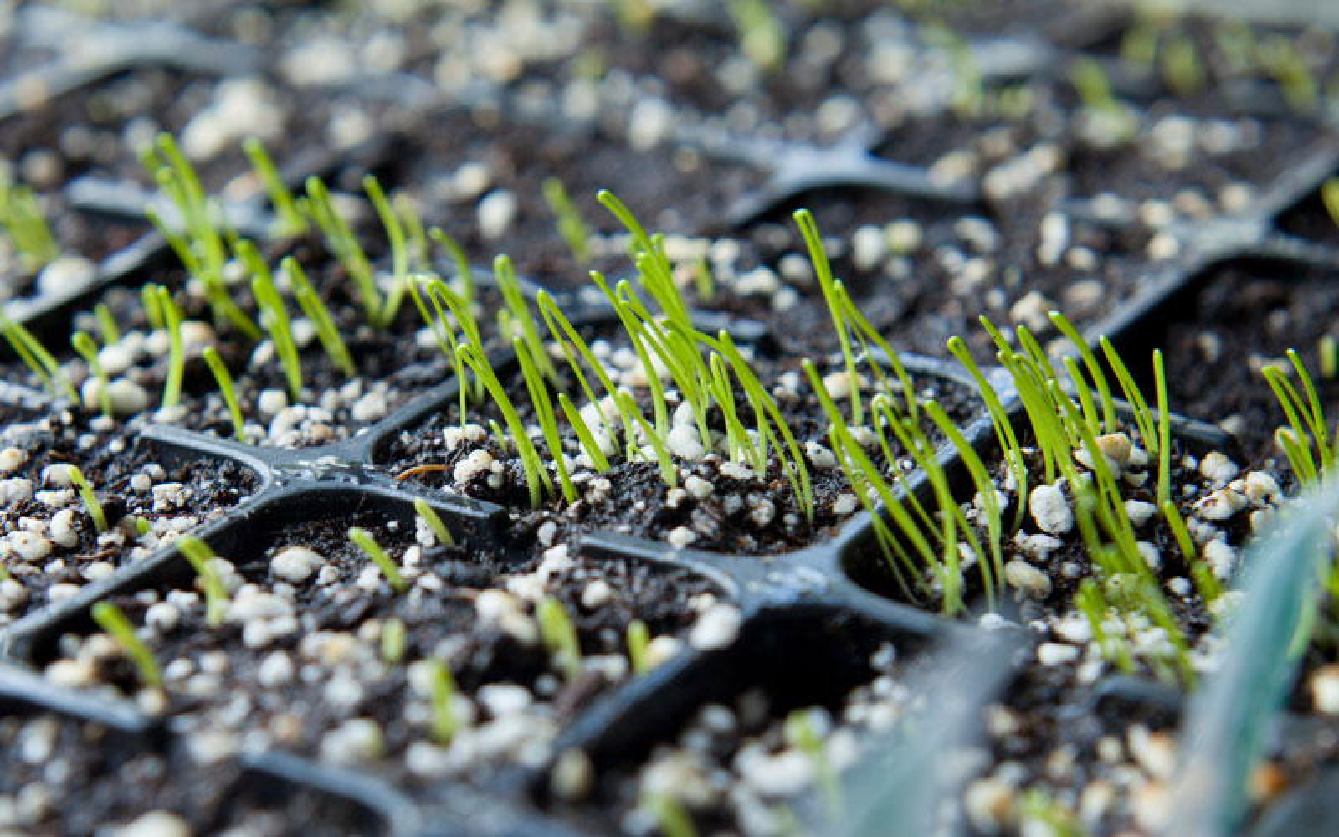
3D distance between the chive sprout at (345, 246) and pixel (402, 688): 3 inches
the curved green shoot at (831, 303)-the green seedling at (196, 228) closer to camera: the curved green shoot
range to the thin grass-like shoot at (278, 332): 8 inches
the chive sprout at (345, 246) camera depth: 9 inches
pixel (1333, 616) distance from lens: 6 inches
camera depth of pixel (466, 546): 7 inches
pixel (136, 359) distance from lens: 8 inches
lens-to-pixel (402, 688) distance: 6 inches
